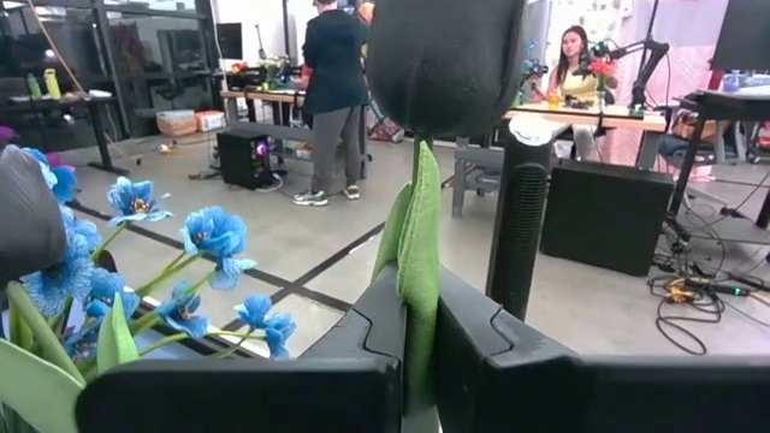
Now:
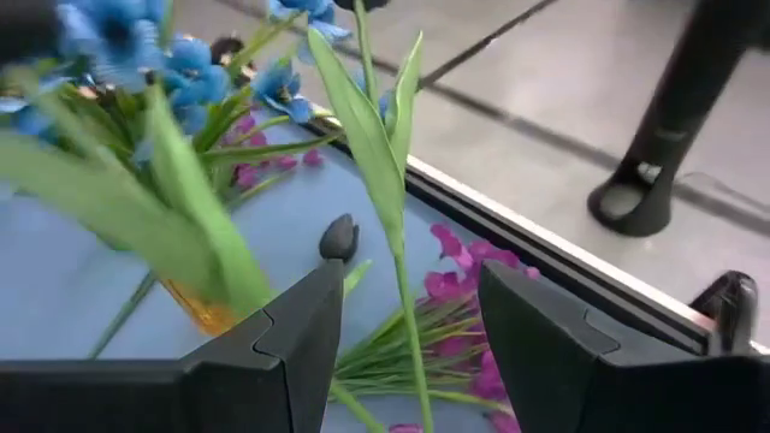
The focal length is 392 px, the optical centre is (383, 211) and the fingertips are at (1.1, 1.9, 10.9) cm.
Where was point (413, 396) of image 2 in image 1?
out of view
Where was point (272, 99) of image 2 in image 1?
[172, 318]
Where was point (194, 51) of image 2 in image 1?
[108, 282]
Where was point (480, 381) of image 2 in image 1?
out of view
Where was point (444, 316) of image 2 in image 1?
out of view
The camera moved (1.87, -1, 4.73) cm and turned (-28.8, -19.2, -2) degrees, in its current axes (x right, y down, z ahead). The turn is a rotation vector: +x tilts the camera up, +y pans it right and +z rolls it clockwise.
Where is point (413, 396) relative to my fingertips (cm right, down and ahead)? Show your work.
Same point in image 1: out of view, so can't triangulate
Depth by eye ≈ 25.9 cm
Right of the camera = (x − centre x) × depth / focal length = (413 − 383) × 25.9 / 392 = 2.0 cm
Down from the camera = (y − centre y) × depth / focal length = (396 − 211) × 25.9 / 392 = 12.2 cm
From the fingertips = (right, down, depth) − fingertips = (2.0, 12.2, 25.9) − (1.1, 1.9, 10.9) = (0.9, 10.3, 15.0) cm
Would the fingertips close on that exact spot? no
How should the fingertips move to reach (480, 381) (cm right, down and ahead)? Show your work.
Same point in image 1: out of view, so can't triangulate
Depth by eye ≈ 24.8 cm
Right of the camera ≈ 6.2 cm
Down from the camera ≈ 10.9 cm
From the fingertips = (right, down, depth) − fingertips = (6.2, 10.9, 24.8) − (1.1, 1.9, 10.9) = (5.1, 9.0, 13.9) cm
Would the fingertips close on that exact spot? no
